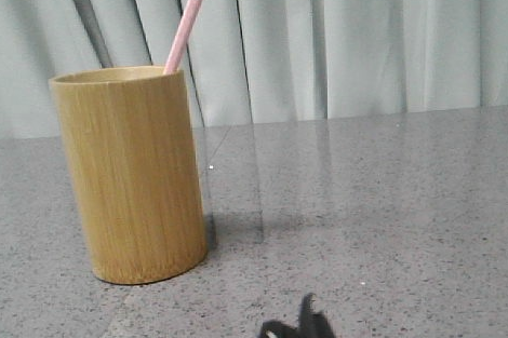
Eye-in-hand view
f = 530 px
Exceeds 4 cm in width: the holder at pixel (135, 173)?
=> Yes.
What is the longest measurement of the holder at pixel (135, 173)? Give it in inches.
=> ~5.9 in.
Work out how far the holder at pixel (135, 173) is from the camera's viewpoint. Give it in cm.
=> ~32.2 cm.
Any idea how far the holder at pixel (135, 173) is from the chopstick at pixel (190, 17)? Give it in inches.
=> ~3.9 in.
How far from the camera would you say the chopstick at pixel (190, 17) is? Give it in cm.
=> ~32.2 cm.
